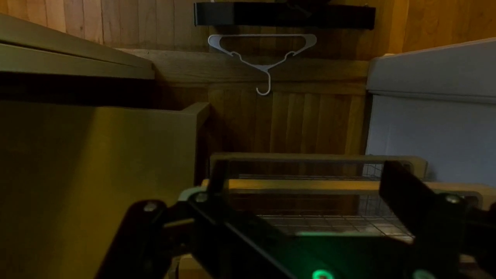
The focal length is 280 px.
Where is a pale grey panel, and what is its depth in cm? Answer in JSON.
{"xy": [430, 131], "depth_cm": 78.4}
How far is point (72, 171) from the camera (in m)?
0.707
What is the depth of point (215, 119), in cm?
105.4
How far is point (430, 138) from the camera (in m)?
0.782
